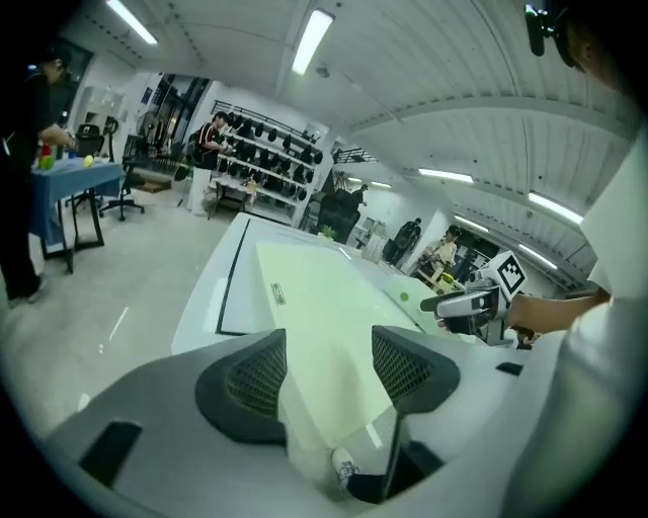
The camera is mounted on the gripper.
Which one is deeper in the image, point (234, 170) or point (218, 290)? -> point (234, 170)
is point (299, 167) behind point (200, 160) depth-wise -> yes
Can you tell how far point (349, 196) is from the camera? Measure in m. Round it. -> ~1.7 m
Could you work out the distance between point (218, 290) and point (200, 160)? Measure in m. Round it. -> ~2.5 m
